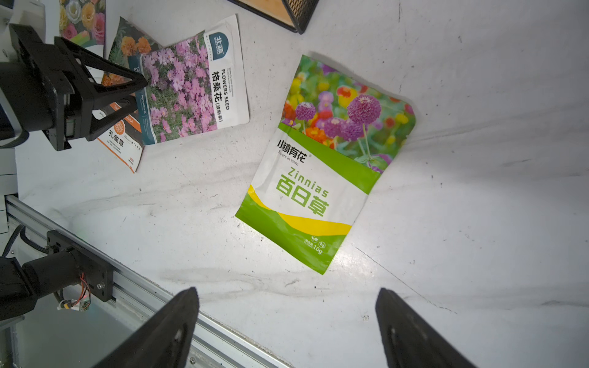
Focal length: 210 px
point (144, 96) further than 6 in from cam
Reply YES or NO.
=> YES
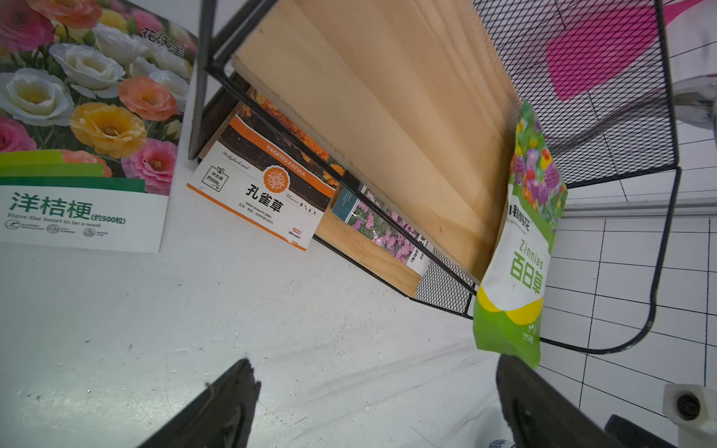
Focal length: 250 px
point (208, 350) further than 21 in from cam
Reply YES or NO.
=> NO
